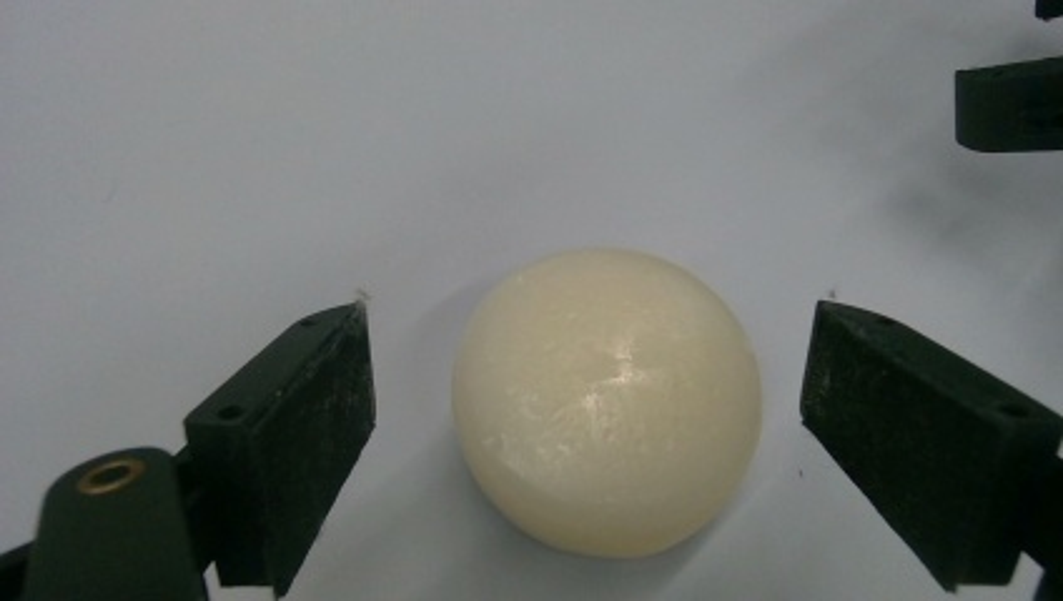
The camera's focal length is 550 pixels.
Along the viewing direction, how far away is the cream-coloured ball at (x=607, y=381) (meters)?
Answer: 0.109 m
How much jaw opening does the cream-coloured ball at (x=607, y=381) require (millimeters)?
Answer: 63 mm
